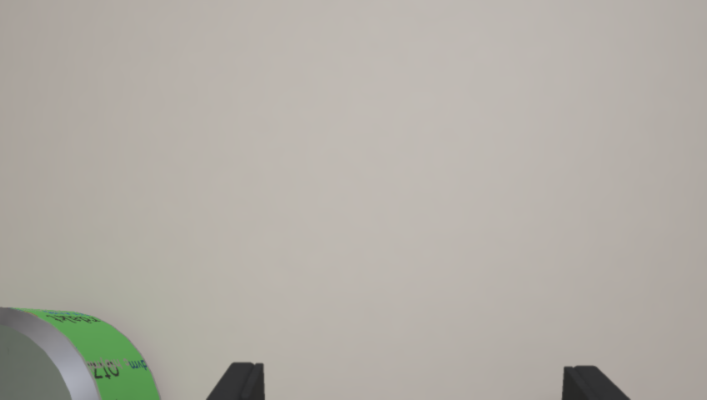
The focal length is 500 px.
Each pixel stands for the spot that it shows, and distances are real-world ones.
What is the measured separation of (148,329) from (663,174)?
0.544 ft

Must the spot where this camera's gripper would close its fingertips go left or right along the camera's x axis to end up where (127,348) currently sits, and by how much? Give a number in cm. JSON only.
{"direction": "left", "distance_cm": 8.4}

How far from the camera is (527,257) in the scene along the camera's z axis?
0.15 meters

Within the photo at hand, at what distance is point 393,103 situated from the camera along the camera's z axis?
16.9cm

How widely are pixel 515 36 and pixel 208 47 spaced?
0.11 meters

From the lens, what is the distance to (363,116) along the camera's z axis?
0.557 ft

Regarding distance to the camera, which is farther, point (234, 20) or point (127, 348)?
point (234, 20)

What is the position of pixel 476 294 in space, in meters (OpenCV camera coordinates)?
(0.036, 0.028, 0.148)

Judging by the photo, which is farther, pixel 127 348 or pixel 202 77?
pixel 202 77

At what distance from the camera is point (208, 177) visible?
0.576 ft

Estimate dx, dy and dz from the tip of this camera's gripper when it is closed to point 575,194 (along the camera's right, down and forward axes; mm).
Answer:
(51, -49, 25)

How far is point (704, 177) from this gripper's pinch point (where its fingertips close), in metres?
0.10

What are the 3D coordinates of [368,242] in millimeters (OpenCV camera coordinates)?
(5, 13, 158)

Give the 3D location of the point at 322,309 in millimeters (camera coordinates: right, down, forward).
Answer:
(-10, 34, 156)

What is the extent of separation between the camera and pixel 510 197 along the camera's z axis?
153mm

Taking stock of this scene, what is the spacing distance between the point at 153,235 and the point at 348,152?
0.07m

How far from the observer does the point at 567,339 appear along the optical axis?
140 millimetres

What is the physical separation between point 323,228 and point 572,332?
79mm

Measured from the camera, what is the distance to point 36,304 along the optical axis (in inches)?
6.93

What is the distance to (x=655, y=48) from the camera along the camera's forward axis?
156 mm

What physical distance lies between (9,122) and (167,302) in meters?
0.10

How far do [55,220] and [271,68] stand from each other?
9.6cm

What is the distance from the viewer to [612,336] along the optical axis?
0.14 m
